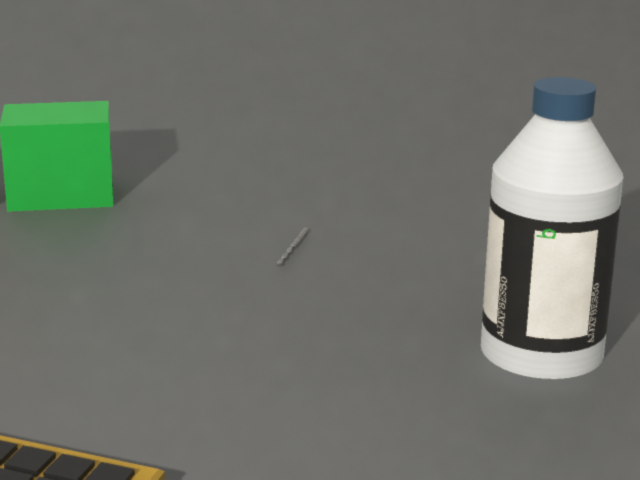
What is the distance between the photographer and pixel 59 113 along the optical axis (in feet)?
2.877

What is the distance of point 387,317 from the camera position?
0.740m

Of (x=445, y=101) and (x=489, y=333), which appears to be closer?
(x=489, y=333)

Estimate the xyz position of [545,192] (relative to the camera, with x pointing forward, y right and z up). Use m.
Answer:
(0.640, 0.108, 0.023)

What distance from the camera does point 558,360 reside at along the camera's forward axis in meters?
0.674

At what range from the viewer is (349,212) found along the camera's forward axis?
88.0 cm

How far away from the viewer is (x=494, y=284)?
2.225 ft

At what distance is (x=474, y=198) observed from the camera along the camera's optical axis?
2.971 ft

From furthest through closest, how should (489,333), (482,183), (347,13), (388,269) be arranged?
(347,13) → (482,183) → (388,269) → (489,333)

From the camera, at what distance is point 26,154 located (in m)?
0.861

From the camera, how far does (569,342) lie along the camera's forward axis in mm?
671

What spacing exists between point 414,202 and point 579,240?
0.846 ft

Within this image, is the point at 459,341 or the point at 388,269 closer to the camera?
the point at 459,341

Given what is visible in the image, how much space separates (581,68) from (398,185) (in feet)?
1.140

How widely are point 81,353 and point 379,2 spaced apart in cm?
81.2

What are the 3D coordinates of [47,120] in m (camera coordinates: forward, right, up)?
(0.863, -0.176, 0.077)

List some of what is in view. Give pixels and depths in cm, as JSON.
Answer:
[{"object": "block", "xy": [57, 155], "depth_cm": 86.5}]

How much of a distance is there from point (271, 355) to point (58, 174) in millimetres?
248
